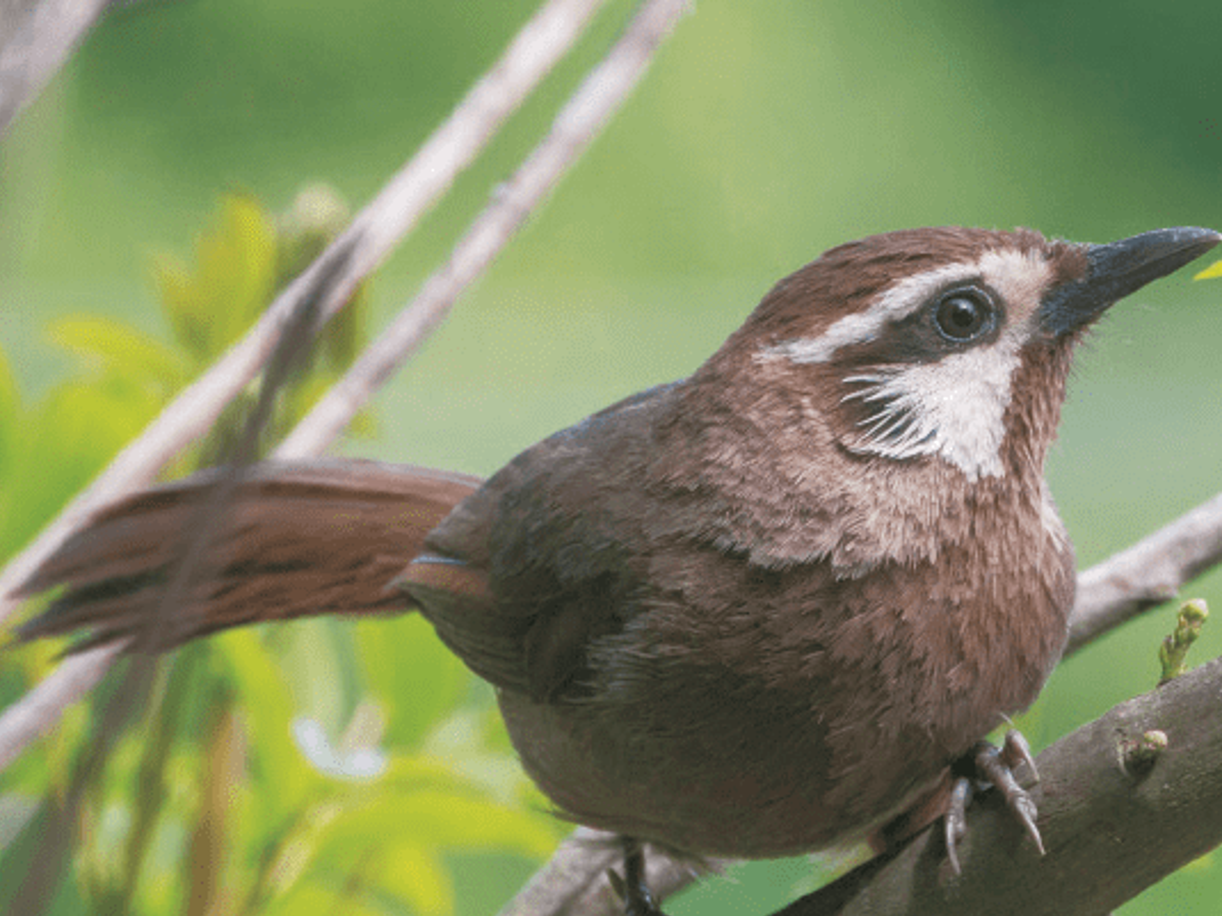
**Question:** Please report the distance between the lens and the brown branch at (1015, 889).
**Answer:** 29.2 centimeters

